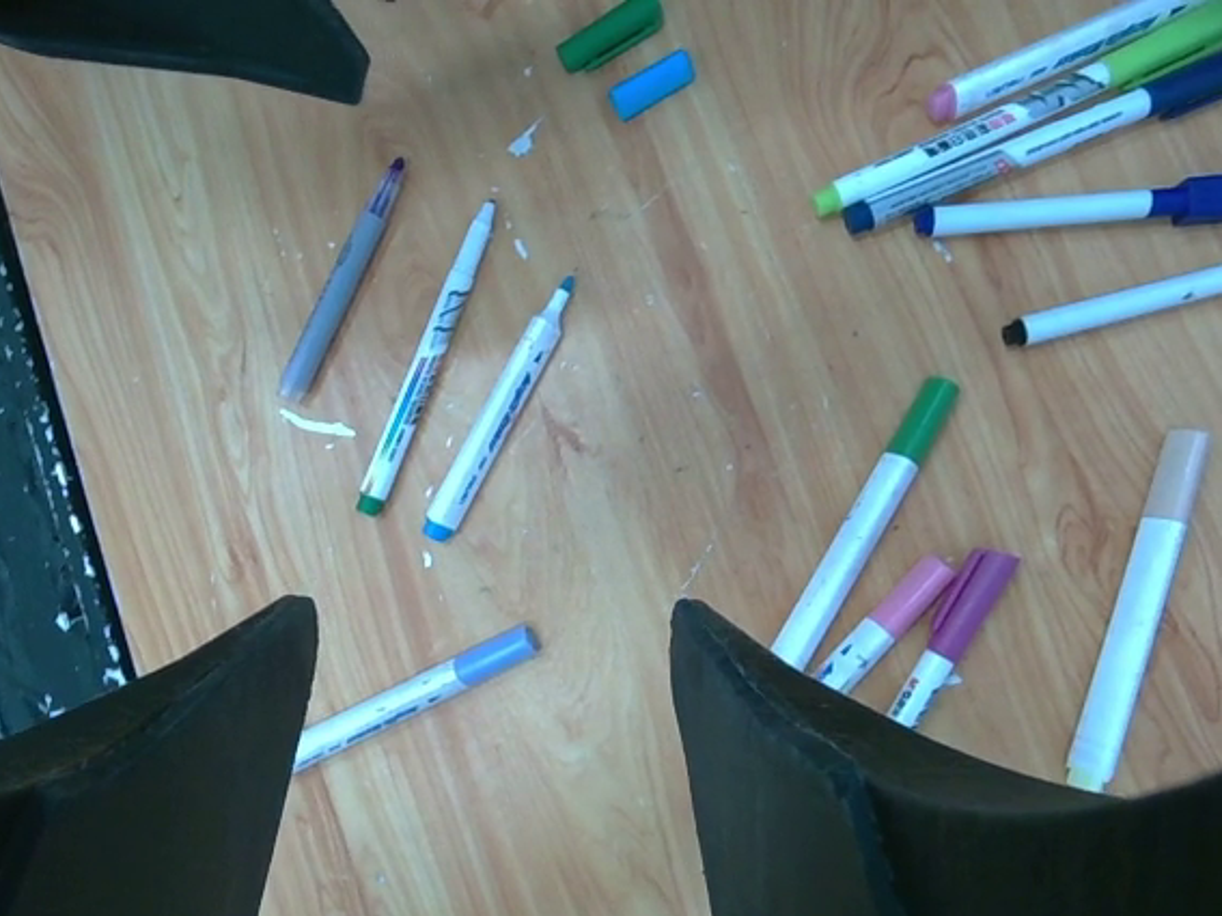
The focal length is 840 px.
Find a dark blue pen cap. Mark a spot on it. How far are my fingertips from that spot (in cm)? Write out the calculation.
Where the fingertips would meet: at (489, 622), depth ≈ 14.9 cm
Dark blue pen cap: at (658, 80), depth ≈ 30.7 cm
Forward = object depth − fingertip depth = 30.7 − 14.9 = 15.8 cm
Right of the fingertips ≈ 5.5 cm
Down from the fingertips ≈ -17.8 cm
Straight-line distance = √(forward² + right² + down²) = √(15.8² + 5.5² + (-17.8)²) = 24.4 cm
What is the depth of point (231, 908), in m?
0.11
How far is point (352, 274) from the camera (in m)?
0.33
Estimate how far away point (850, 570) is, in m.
0.29
